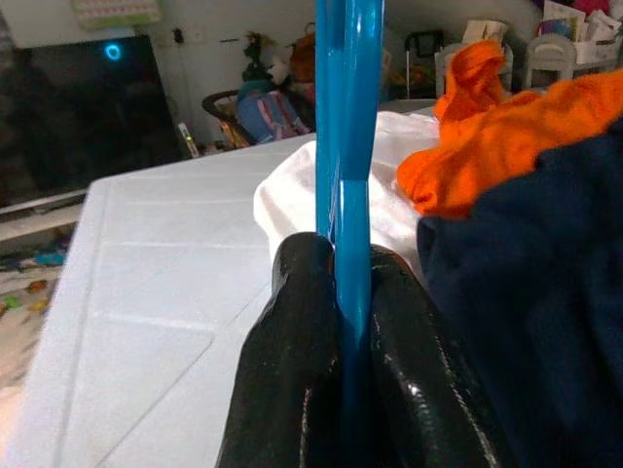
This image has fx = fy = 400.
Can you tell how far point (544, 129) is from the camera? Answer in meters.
In camera coordinates, point (544, 129) has a depth of 0.282 m.
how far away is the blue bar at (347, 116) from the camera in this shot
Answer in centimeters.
Along the camera's viewing axis, the blue bar at (347, 116) is 6.9 cm out.
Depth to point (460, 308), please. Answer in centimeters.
Along the camera's viewing axis, point (460, 308) is 16.0 cm out.
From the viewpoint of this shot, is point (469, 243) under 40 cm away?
yes
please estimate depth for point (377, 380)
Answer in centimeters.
The distance between the lens and point (377, 380) is 6.3 cm.
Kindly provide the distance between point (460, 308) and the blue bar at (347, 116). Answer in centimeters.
Point (460, 308) and the blue bar at (347, 116) sit about 11.6 cm from each other.
